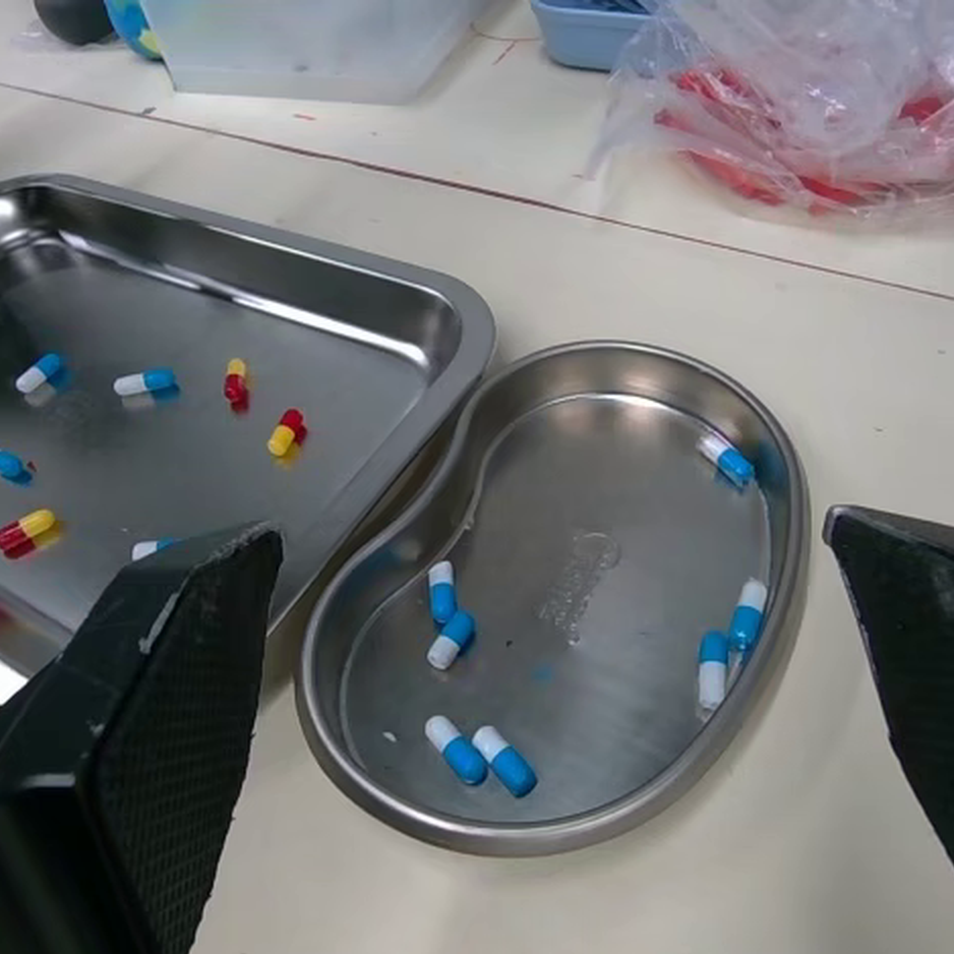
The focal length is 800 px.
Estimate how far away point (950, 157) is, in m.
0.31
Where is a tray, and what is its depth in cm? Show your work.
Location: (597, 544)
Edges: (420, 495), (733, 736)
Apparent size = √((733 - 420)² + (736 - 495)²) = 395 px
Actual size ≈ 11.1 cm
Distance = focal length × actual size / apparent size = 800 × 11.1 / 395 = 22.5 cm
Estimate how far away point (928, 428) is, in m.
0.27
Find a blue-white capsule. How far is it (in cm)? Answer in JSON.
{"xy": [444, 609], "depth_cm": 23.1}
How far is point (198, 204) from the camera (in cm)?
41.4
